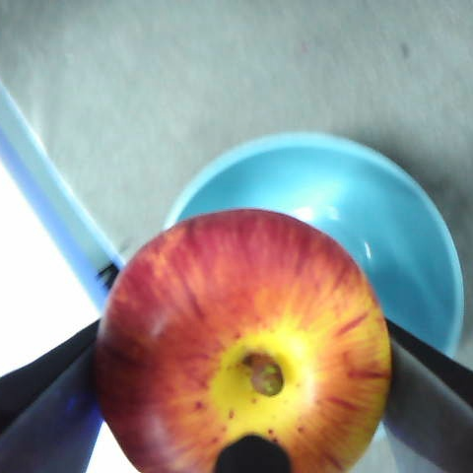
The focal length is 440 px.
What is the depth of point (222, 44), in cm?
22.9
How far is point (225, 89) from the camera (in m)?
0.230
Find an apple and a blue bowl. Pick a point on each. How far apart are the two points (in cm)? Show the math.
Apple: at (243, 327), depth ≈ 8.8 cm
Blue bowl: at (322, 179), depth ≈ 19.7 cm
Difference across the image ≈ 5.5 cm
Depth difference = 19.7 - 8.8 = 10.9 cm
Distance = √(difference across the image² + depth difference²) = √(5.5² + 10.9²) = 12.2 cm
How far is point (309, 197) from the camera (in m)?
0.210
